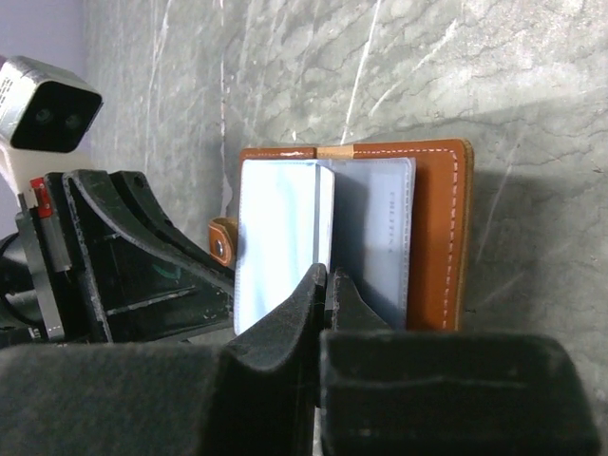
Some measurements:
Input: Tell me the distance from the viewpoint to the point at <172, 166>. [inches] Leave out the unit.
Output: 14
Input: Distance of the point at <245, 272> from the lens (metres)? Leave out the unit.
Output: 0.21
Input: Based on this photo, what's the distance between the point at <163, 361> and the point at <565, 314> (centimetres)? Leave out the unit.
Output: 11
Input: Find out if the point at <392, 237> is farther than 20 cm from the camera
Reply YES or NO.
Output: NO
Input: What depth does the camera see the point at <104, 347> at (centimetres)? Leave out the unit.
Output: 4
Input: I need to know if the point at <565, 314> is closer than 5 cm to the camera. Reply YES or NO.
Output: NO
